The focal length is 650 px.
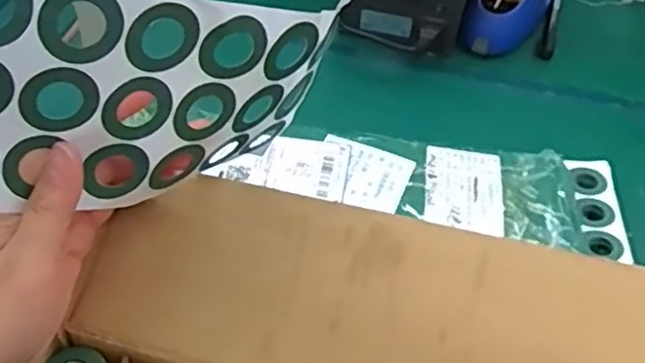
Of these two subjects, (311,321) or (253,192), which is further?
(253,192)

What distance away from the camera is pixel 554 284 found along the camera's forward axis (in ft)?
1.069

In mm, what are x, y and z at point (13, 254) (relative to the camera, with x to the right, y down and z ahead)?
(-127, 31, 256)

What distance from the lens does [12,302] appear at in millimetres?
253

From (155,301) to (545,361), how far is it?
17.8 centimetres

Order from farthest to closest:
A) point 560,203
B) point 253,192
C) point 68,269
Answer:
point 560,203
point 253,192
point 68,269

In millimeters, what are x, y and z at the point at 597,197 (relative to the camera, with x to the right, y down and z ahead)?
(221, 12, 589)

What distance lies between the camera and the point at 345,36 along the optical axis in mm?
749

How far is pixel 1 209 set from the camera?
26.3 centimetres

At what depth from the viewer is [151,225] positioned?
0.333 meters

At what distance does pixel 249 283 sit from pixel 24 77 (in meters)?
0.148

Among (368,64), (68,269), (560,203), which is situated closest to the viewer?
(68,269)

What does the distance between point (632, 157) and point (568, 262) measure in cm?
36.4

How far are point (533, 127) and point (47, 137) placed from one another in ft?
1.791

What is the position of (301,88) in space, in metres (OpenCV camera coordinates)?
(-0.012, -0.050, 0.351)

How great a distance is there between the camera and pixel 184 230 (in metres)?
0.331

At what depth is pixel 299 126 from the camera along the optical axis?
79.6cm

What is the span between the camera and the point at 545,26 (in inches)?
30.48

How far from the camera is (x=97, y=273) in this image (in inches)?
12.77

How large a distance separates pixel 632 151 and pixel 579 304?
0.381 meters

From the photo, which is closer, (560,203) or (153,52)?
(153,52)

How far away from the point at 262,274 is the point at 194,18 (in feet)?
0.434

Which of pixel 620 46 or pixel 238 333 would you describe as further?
pixel 620 46
